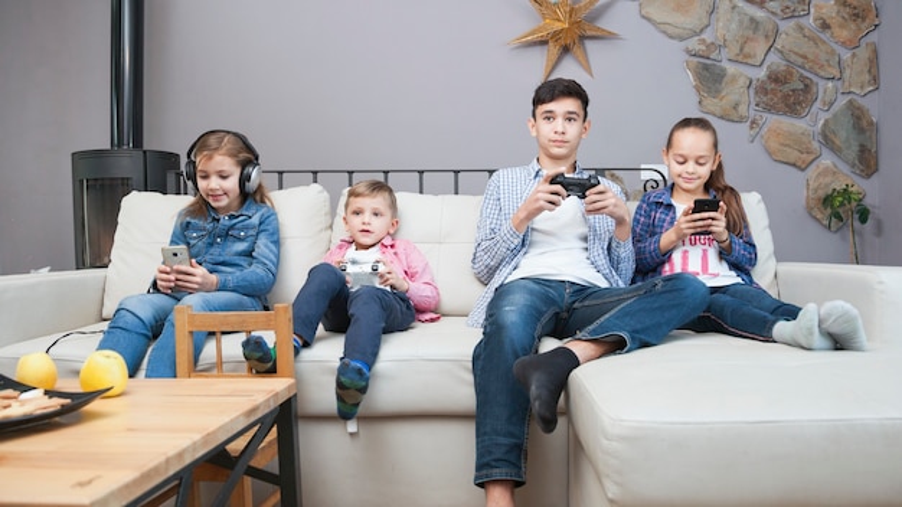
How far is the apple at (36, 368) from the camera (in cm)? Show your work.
Opposite edges: (15, 371), (57, 371)
Actual size ≈ 7.0 cm
Size in the image = 57 - 15 = 42 px
Focal length ≈ 660 px
Distance = focal length × actual size / size in the image = 660 × 7.0 / 42 = 110.0 cm
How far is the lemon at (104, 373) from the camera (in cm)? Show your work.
Opposite edges: (79, 374), (128, 374)
Actual size ≈ 7.7 cm
Size in the image = 128 - 79 = 49 px
Distance = focal length × actual size / size in the image = 660 × 7.7 / 49 = 103.7 cm
